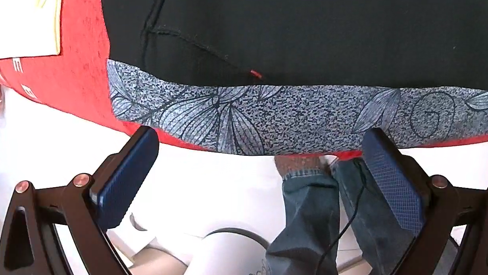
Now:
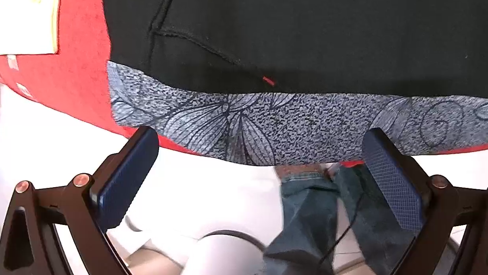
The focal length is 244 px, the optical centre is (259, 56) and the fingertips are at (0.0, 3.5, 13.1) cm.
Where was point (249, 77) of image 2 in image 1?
[237, 71]
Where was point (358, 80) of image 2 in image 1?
[344, 72]
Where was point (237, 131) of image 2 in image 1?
[227, 122]
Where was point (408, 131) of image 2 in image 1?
[398, 122]
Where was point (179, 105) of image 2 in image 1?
[172, 98]
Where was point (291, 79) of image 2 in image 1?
[278, 73]
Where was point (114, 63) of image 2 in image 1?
[113, 61]
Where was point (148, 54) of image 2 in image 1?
[143, 51]
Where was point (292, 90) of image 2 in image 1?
[279, 82]
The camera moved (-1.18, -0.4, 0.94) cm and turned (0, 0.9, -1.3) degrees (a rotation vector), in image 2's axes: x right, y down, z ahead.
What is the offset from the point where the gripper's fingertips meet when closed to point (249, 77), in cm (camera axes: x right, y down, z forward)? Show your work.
In image 1: (237, 71)
Lens distortion: small
With the camera's turn undone = (237, 71) rotated by (0, -0.9, 1.3) degrees = (233, 70)
Disparity in x = 233 - 249 = -16 px
Pixels from centre = 233 - 259 = -26 px
Depth = (focal length * move right - pixels from centre * move ahead) / disparity = (244 * (-1.18) - (-26) * 0.94) / (-16) = (-287.92 - (-24.44)) / (-16) = -263.48 / (-16) = 16.5 cm
Right of the camera = (x - centre x) * depth / focal length = (249 - 259) * 16.5 / 244 = -0.7 cm
Down from the camera = (y - centre y) * depth / focal length = (77 - 56) * 16.5 / 244 = 1.4 cm
From the fingertips = (right, down, depth) - fingertips = (-0.7, 1.4, 16.5) - (0.0, 3.5, 13.1) = (-0.7, -2.1, 3.4) cm
Would closing now pinch that exact spot? no
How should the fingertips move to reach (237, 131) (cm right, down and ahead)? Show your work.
In image 1: (227, 122)
Lens distortion: small
With the camera's turn undone = (227, 122) rotated by (0, -0.9, 1.3) degrees = (222, 121)
Disparity in x = 222 - 237 = -15 px
Pixels from centre = 222 - 259 = -37 px
Depth = (focal length * move right - pixels from centre * move ahead) / disparity = (244 * (-1.18) - (-37) * 0.94) / (-15) = (-287.92 - (-34.78)) / (-15) = -253.14 / (-15) = 16.9 cm
Right of the camera: about -1.6 cm
Down from the camera: about 5.4 cm
From the fingertips = (right, down, depth) - fingertips = (-1.6, 5.4, 16.9) - (0.0, 3.5, 13.1) = (-1.6, 1.9, 3.8) cm
Would closing now pinch that exact spot? no
